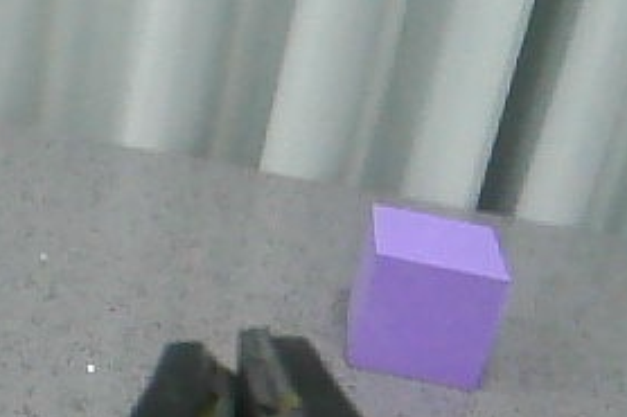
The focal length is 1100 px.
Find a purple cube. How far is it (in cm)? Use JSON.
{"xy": [434, 280], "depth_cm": 49.4}
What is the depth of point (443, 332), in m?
0.503
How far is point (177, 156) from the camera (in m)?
0.727
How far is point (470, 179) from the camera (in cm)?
73.1
